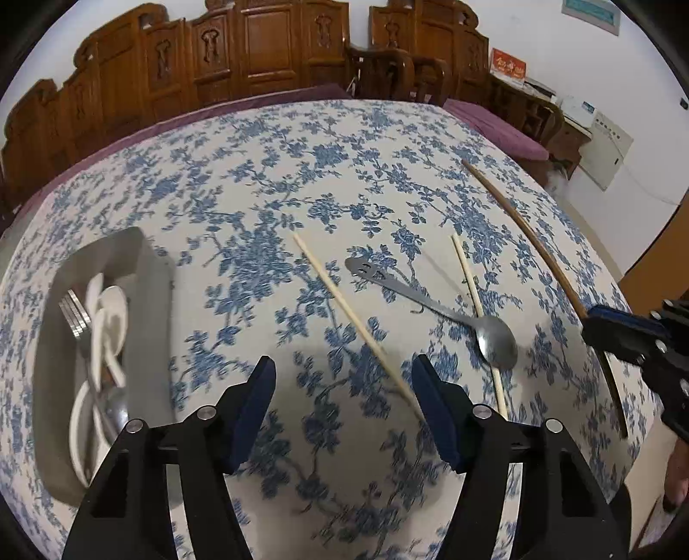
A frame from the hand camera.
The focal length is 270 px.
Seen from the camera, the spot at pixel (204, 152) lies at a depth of 32.7 cm.
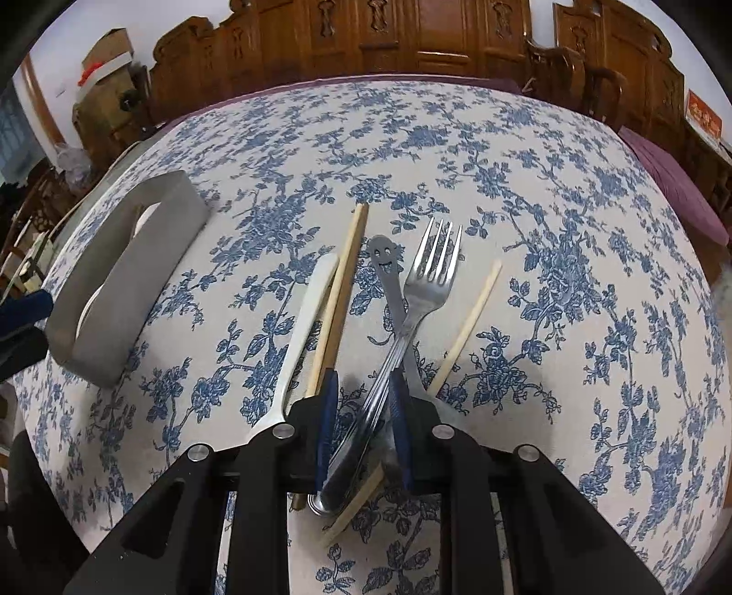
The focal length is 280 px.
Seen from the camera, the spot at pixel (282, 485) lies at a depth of 6.2 cm.
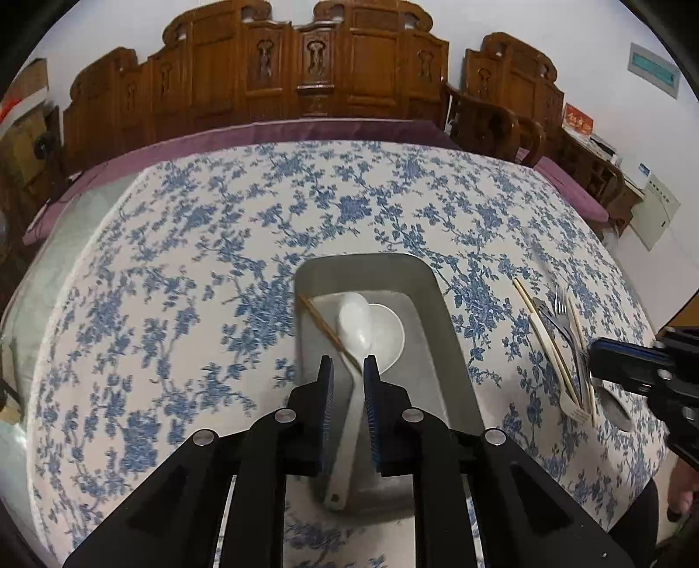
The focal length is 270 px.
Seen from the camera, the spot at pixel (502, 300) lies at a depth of 28.8 cm.
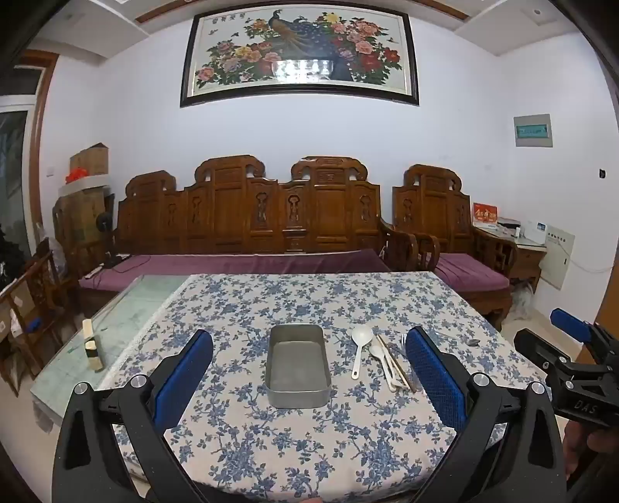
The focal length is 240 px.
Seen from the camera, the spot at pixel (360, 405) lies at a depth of 39.0 cm.
